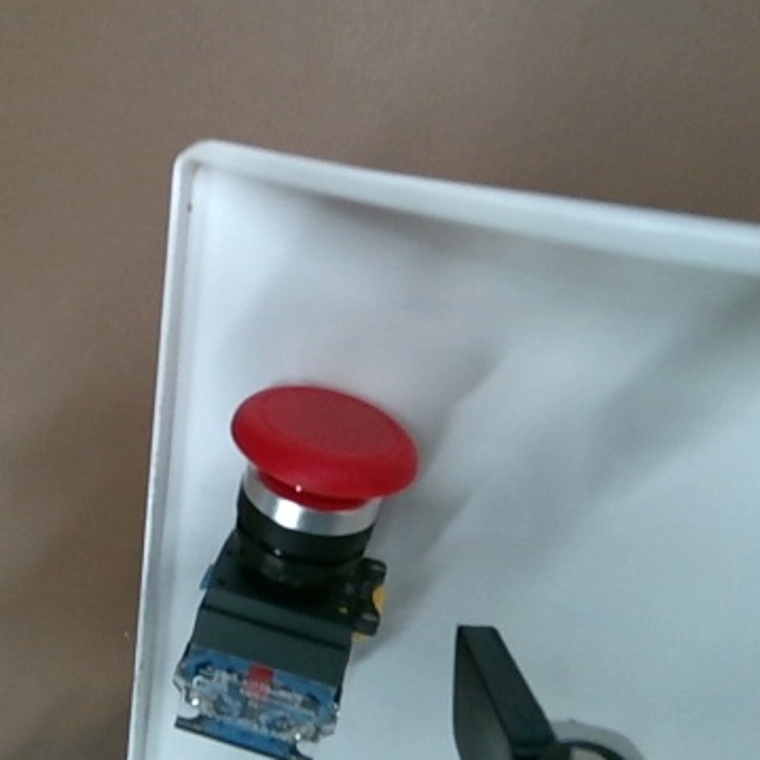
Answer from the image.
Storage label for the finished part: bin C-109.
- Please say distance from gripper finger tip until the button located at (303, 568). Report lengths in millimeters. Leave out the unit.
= 23
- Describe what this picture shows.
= A red mushroom-head push button with a black and blue switch body lies in a white tray on a brown surface, with a black part visible at the bottom edge.
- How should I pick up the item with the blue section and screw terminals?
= Grip it gently by the sides of its dark body, and keep clear of the metal terminals.
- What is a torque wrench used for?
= It is used to tighten a bolt or nut to a set torque.
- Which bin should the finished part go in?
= The finished part should go in bin C-109.
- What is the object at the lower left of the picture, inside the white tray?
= It is a push-button switch with a mushroom-shaped head.
